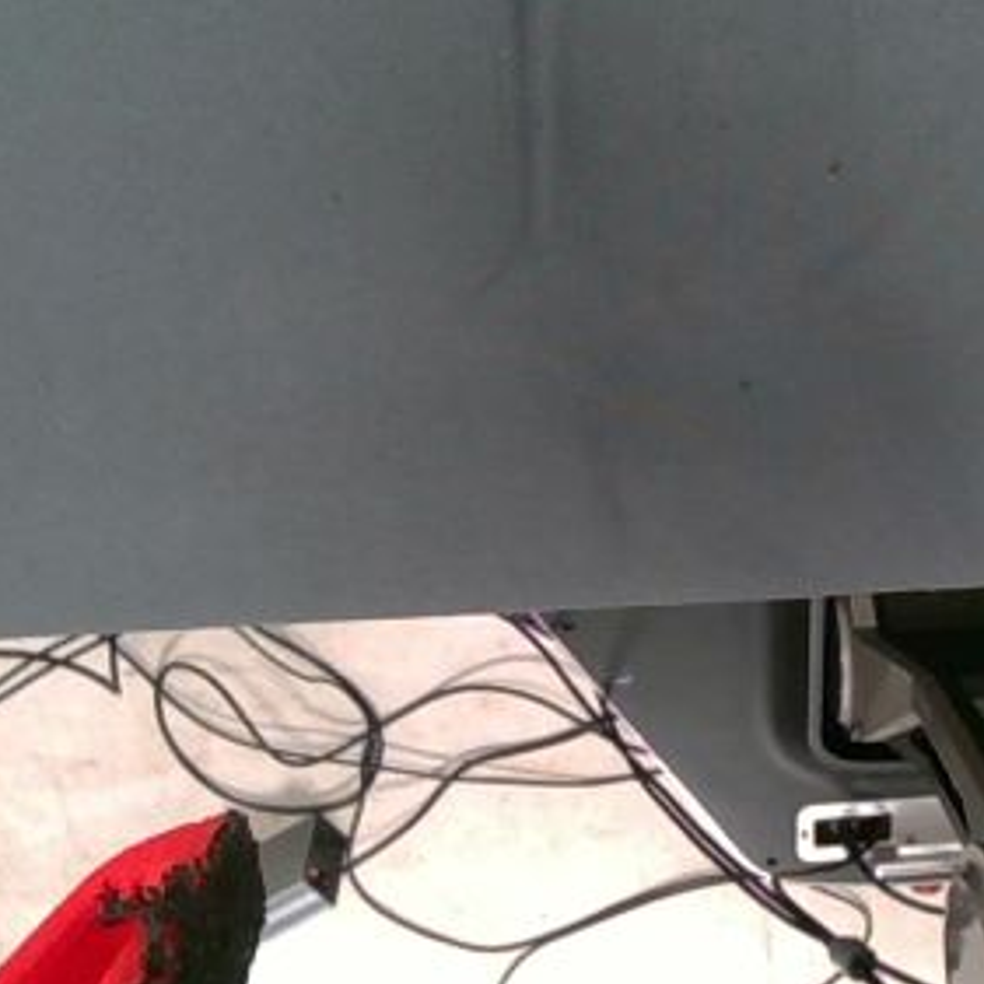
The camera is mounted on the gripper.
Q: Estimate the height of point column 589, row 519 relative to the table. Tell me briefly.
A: It's 0.0 inches up.
